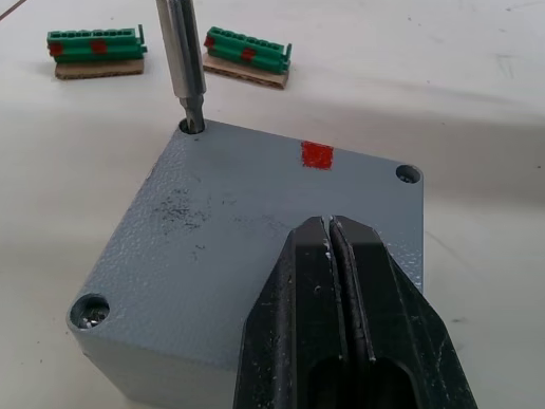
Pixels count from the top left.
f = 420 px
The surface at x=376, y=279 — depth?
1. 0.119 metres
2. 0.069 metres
2. 0.069 metres

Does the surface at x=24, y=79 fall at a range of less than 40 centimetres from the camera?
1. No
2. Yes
2. Yes

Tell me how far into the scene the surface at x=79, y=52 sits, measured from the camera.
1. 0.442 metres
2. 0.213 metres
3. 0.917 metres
2. 0.213 metres

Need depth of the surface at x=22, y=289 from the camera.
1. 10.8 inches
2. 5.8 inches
2. 5.8 inches

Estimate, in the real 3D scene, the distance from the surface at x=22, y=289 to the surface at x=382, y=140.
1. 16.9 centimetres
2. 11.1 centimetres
1. 16.9 centimetres

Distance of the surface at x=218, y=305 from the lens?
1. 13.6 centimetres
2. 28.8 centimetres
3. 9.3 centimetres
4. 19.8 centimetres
3. 9.3 centimetres

